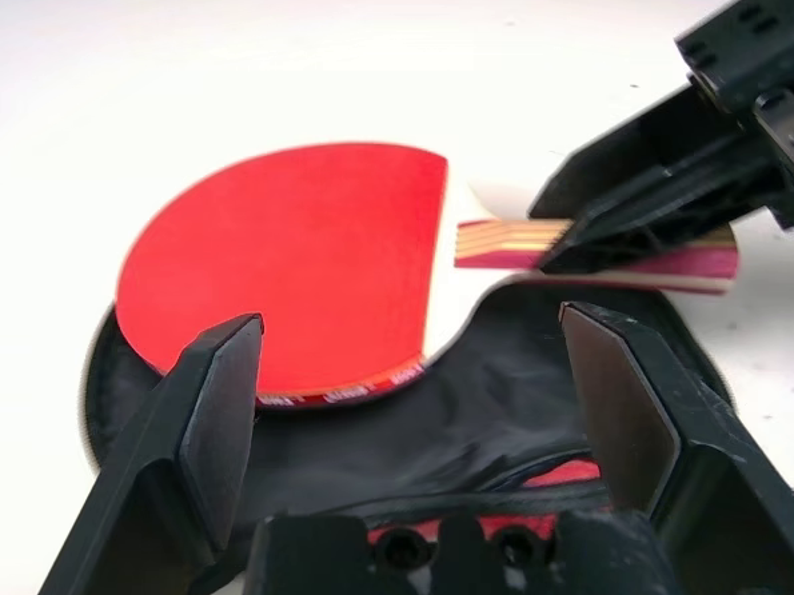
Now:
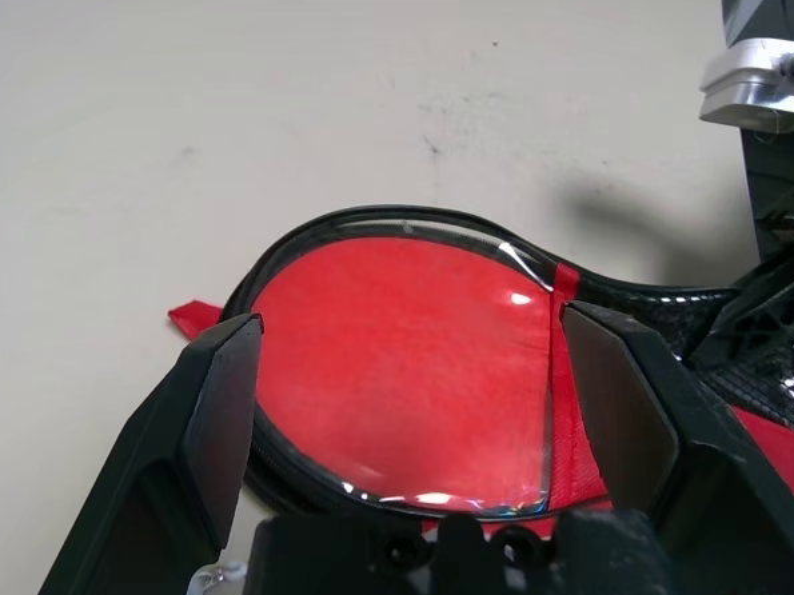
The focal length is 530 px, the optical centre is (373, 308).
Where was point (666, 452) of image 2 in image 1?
on the gripper
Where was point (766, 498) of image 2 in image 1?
on the gripper
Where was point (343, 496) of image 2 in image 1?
out of view
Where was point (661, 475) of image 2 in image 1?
on the gripper
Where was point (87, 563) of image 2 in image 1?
on the gripper
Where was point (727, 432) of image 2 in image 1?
on the gripper
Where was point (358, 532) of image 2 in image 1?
on the gripper
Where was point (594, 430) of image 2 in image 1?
on the gripper
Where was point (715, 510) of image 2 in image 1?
on the gripper
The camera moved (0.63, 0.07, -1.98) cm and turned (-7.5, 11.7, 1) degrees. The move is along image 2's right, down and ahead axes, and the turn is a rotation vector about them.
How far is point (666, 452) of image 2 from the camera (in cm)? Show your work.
Same point in image 1: it moves with the camera, so can't triangulate
Depth ~ 7.7 cm
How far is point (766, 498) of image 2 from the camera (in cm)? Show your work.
Same point in image 1: it moves with the camera, so can't triangulate
Depth ~ 6.4 cm
